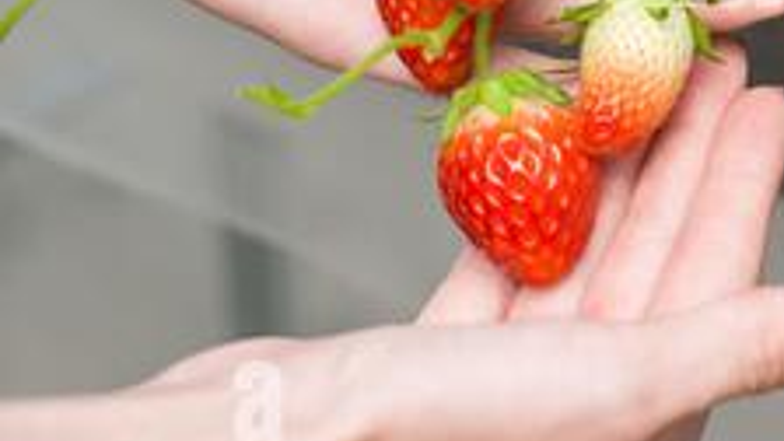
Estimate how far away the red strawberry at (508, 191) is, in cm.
69.1
